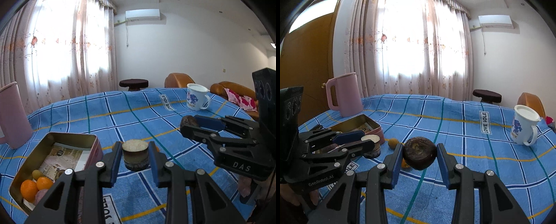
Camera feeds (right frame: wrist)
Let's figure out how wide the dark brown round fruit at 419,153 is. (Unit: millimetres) 38mm
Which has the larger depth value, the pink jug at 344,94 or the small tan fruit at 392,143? the pink jug
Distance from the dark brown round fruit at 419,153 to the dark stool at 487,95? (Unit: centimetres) 195.9cm
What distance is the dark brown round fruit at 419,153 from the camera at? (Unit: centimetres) 10.9cm
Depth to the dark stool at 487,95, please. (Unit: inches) 62.3in
